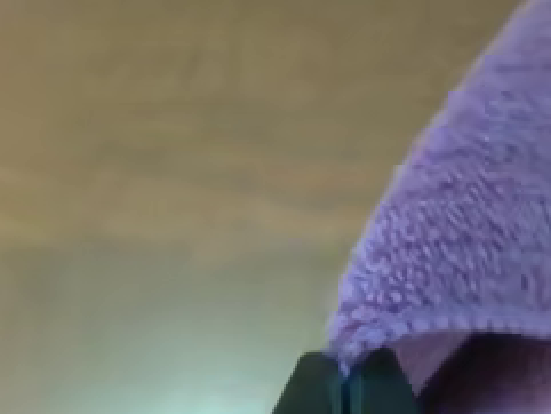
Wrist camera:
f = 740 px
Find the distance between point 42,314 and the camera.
41.3 cm

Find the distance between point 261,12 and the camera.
38.6 cm

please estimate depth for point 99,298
40.3 cm

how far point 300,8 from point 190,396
20.5 cm

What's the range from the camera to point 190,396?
38.4 cm

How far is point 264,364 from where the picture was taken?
37.3 cm

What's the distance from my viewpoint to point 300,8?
37.9 cm

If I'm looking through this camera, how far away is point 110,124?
40.9 cm

